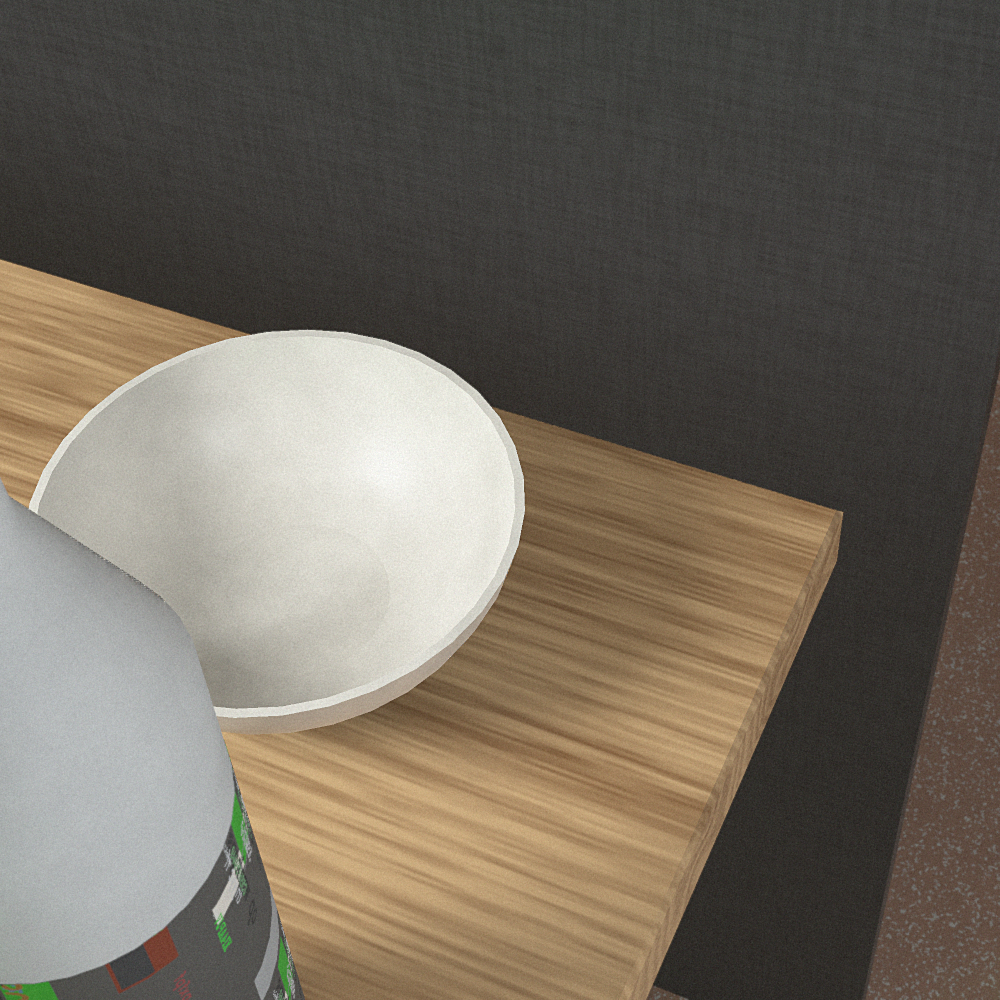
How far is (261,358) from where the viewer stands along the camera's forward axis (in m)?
0.61

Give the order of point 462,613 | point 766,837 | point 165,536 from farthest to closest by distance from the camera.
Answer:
point 766,837 → point 165,536 → point 462,613

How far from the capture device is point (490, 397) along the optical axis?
1036mm

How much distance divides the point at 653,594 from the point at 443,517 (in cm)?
7.2

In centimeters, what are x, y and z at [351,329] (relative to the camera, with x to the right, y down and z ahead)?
(-8.4, -9.6, 104.6)

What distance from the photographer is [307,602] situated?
0.59 meters

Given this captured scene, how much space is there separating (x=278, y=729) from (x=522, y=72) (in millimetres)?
425

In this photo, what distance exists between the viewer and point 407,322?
40.15 inches

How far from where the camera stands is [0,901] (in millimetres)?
331

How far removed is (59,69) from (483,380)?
28.2 centimetres

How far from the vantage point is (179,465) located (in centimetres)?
61.4

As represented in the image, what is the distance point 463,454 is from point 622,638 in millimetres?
78

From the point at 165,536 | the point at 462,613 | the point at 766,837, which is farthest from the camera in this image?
the point at 766,837

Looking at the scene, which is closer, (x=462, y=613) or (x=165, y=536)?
(x=462, y=613)

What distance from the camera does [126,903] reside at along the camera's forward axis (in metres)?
0.35

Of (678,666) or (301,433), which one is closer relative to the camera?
(678,666)

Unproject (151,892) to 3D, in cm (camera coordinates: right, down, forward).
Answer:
(-6.6, 7.4, 35.1)

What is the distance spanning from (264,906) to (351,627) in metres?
0.18

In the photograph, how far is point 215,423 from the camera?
2.025 ft

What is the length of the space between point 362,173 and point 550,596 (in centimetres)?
41.3

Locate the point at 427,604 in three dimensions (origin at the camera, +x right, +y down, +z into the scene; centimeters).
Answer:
(-2.3, 3.3, 58.8)

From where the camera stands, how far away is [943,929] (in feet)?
4.99

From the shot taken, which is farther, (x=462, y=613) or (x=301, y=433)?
(x=301, y=433)
